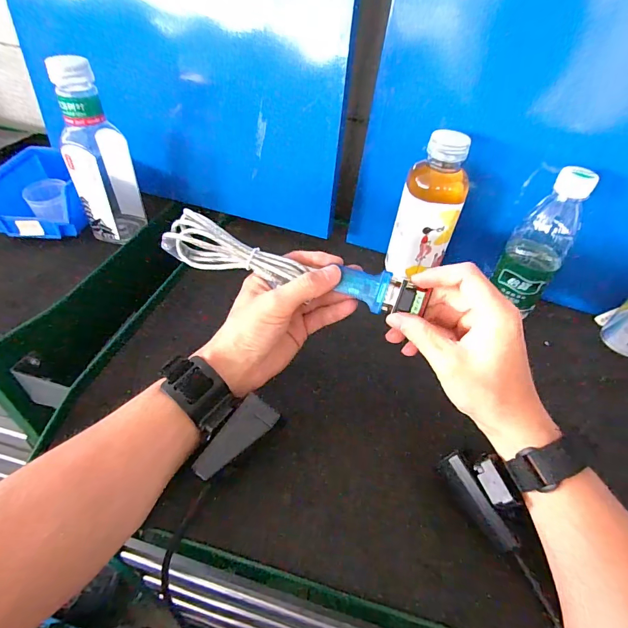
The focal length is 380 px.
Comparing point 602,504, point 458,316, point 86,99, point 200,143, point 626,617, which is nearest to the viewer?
point 626,617

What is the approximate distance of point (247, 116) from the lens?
46.0 cm

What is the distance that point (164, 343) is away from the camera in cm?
42.2

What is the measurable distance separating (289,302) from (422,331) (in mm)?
105

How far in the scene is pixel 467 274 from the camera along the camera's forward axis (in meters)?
0.28

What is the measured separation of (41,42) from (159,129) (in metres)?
0.18

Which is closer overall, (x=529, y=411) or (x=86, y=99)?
(x=529, y=411)

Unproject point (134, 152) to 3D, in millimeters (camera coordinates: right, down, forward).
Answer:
(-229, -206, 484)

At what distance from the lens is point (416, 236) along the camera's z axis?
0.43m

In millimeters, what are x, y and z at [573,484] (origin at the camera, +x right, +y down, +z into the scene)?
(165, 108, 241)

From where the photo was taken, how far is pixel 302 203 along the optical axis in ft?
1.64

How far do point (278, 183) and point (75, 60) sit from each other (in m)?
0.24

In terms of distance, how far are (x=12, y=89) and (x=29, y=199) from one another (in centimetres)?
44.8

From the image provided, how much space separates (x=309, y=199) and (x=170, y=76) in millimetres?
215

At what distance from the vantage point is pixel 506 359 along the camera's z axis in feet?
0.86

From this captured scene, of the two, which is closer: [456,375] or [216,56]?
[456,375]

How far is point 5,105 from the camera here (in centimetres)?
75.5

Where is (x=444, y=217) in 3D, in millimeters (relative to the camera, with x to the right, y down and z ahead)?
(143, -106, 414)

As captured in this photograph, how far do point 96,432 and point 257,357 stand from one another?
120 millimetres

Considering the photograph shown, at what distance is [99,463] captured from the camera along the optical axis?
0.24 m

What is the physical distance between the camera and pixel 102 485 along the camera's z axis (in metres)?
0.24

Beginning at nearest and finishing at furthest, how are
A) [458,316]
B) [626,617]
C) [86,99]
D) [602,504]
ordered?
[626,617], [602,504], [458,316], [86,99]

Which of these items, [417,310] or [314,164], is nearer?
[417,310]
